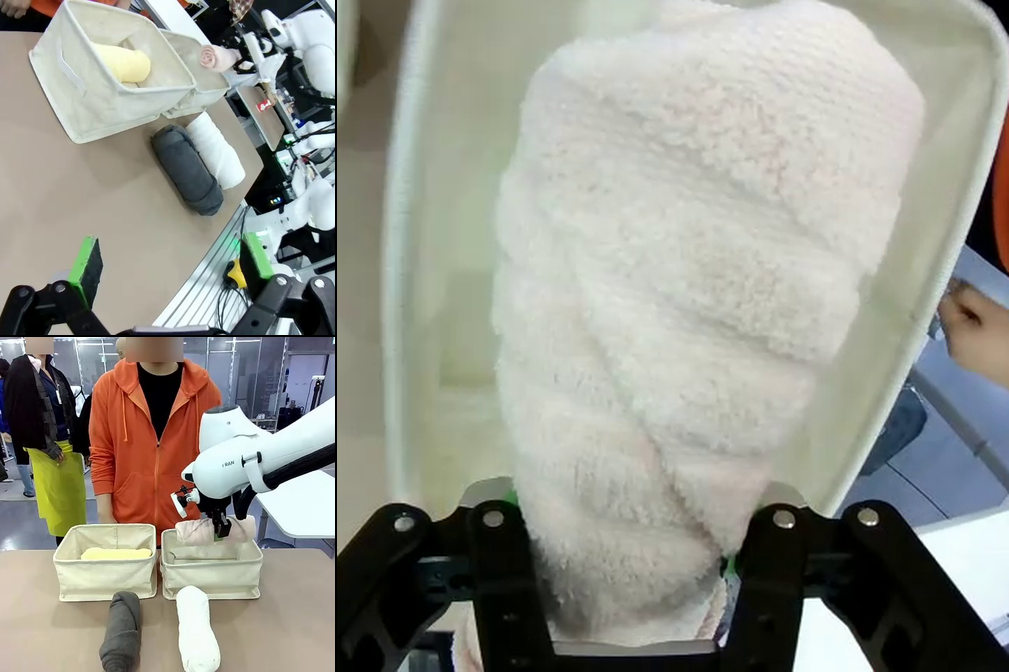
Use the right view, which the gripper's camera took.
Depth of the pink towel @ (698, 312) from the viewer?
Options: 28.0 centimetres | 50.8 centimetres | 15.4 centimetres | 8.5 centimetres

8.5 centimetres

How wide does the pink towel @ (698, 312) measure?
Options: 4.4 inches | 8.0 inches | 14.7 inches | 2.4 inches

2.4 inches

